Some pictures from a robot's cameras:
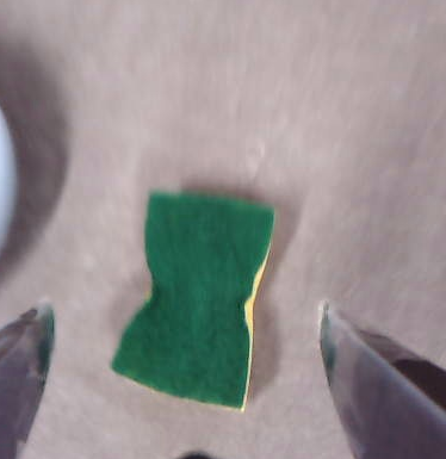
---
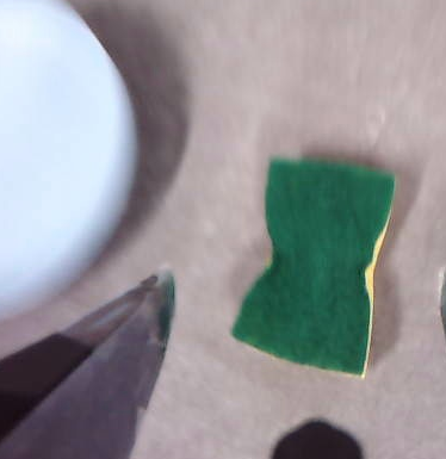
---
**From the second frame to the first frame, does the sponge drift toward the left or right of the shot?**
Left.

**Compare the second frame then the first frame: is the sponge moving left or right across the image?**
Left.

